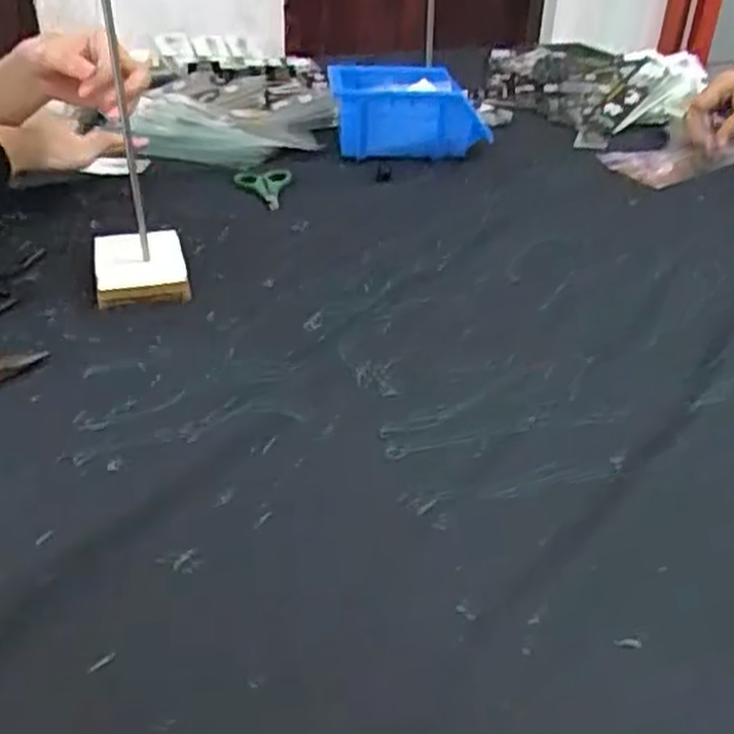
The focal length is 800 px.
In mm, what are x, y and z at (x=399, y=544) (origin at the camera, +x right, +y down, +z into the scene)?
(17, 94, 423)

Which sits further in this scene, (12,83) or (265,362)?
(12,83)

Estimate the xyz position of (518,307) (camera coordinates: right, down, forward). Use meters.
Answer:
(0.116, -0.045, 0.617)

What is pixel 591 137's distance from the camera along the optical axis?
3.309 ft

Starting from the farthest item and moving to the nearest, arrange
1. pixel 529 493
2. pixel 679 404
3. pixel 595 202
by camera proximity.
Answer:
pixel 595 202 → pixel 679 404 → pixel 529 493

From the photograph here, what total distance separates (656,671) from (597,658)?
0.03m

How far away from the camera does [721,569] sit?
1.330 ft

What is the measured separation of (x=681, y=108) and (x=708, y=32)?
165.6 centimetres

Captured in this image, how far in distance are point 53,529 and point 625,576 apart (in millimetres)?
293

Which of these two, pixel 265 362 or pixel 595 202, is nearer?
pixel 265 362

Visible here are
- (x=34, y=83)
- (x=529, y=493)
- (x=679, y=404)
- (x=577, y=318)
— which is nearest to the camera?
(x=529, y=493)

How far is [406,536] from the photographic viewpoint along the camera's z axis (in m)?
0.43

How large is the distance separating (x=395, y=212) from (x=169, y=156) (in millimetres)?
320

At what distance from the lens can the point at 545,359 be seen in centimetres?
55.5

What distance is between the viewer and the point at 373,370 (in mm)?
550

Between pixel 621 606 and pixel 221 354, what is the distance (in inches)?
12.20

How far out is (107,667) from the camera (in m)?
0.36

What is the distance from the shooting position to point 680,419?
497 mm

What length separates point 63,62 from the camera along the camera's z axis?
64.2 centimetres

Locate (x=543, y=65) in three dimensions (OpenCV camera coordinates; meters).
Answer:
(0.271, -0.463, 1.236)

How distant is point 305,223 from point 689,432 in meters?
0.41

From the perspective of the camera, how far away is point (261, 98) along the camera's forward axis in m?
1.00

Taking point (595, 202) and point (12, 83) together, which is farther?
point (595, 202)
